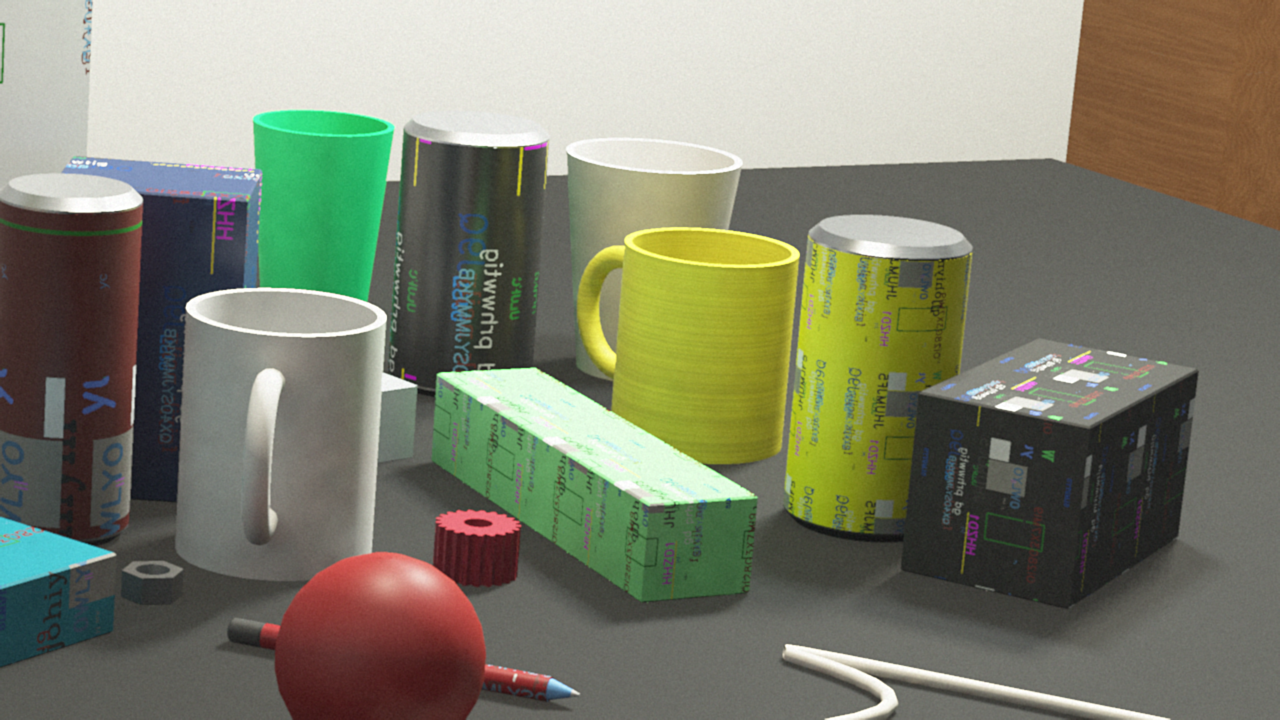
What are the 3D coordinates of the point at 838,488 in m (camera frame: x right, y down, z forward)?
(0.079, 0.051, 1.319)

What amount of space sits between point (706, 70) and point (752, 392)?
67.7 cm

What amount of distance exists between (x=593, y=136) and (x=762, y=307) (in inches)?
25.25

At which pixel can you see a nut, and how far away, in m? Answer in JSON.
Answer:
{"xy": [152, 582], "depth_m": 1.178}

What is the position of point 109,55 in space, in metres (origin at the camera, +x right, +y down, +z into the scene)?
(-0.298, -0.171, 1.858)

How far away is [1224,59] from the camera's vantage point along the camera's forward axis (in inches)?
155.42

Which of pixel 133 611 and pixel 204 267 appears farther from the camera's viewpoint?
pixel 204 267

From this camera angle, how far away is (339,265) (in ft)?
5.055

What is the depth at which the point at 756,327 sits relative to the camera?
1.411 metres

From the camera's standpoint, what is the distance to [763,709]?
3.691 ft

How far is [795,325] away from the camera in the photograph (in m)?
1.686

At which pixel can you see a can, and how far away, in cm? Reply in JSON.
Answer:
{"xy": [68, 352], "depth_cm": 121.1}

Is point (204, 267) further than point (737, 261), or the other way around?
point (737, 261)

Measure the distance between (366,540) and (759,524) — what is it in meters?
0.179

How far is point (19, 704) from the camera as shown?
42.27 inches

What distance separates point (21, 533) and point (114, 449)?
0.280 feet

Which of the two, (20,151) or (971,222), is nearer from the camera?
(20,151)

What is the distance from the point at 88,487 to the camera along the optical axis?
1.227 meters

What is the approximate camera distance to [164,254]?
4.193 feet
